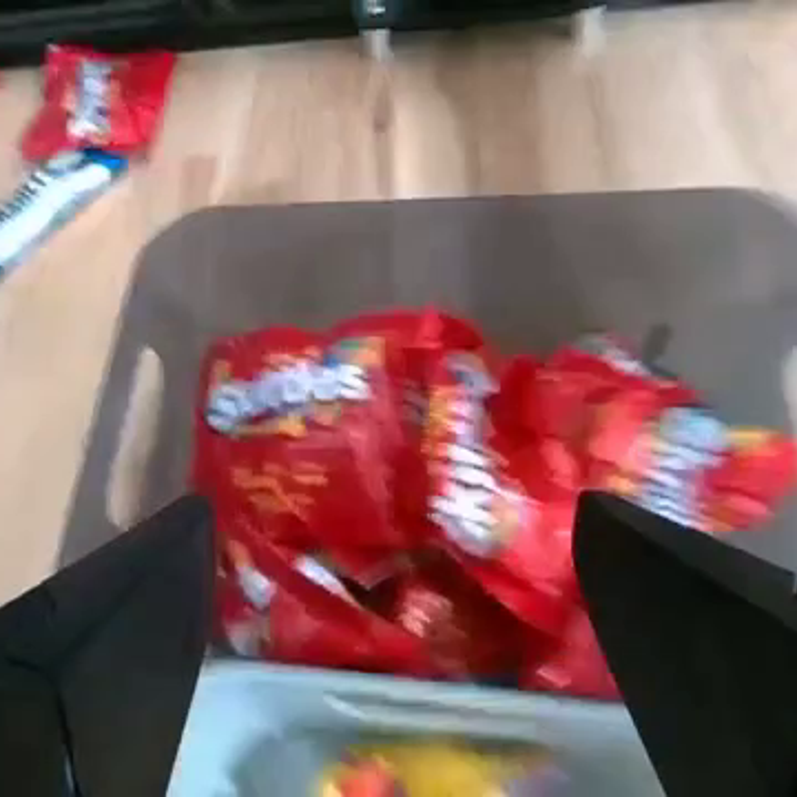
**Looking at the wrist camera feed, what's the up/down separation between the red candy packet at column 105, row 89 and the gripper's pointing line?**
7.6 cm up.

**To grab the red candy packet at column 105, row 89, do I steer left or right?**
Left.

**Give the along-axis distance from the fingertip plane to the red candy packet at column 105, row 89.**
32.1 cm.

